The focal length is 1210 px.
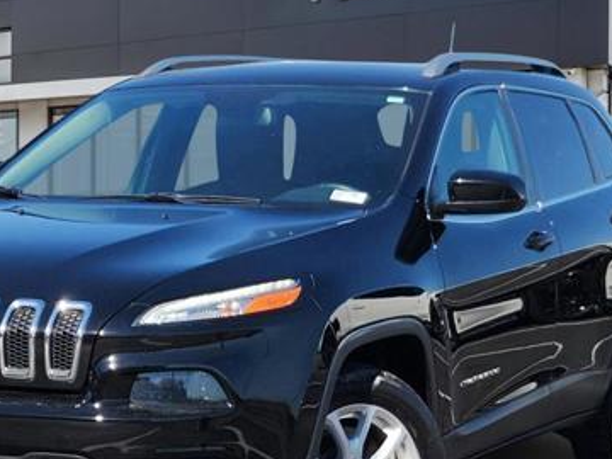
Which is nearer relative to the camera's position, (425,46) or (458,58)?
(458,58)

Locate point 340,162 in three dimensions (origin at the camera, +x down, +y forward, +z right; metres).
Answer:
(-0.24, 4.29, 0.12)

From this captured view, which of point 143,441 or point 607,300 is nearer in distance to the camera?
point 143,441

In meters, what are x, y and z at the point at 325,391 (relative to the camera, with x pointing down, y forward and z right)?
(0.46, 3.42, 0.06)

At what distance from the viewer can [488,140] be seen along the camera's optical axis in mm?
4830

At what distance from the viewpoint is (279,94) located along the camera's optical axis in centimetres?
467

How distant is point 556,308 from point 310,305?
1.81m

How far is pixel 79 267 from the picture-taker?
10.9 ft

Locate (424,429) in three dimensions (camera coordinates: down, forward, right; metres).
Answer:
(0.63, 3.86, 0.37)

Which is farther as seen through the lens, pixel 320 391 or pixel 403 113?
pixel 403 113

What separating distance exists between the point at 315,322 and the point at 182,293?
1.33ft

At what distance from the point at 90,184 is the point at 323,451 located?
1471 mm

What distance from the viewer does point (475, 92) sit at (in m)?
4.81

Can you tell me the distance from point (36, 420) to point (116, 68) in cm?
2240

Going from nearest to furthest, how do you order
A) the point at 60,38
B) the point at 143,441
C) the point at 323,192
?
the point at 143,441
the point at 323,192
the point at 60,38

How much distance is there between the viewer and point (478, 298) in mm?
4308

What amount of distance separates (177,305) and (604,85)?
708 inches

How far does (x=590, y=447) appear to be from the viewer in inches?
221

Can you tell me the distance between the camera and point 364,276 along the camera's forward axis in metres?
3.68

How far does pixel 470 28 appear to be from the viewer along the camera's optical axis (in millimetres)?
20762

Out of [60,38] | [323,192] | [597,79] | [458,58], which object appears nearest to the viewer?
[323,192]

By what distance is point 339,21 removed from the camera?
22050 mm

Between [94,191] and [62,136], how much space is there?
1.91 feet
